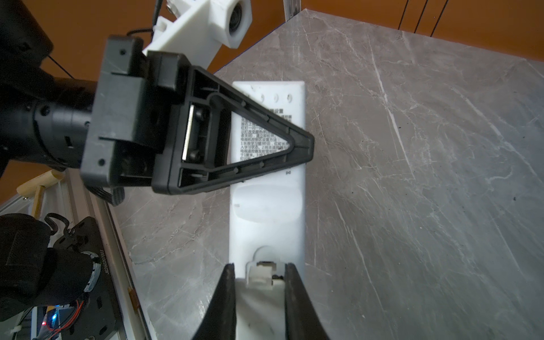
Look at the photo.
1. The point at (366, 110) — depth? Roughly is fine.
0.35 metres
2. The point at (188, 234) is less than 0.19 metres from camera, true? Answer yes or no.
no
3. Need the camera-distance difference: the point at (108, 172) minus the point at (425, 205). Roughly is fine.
-0.17 metres
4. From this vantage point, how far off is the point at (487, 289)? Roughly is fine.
0.20 metres
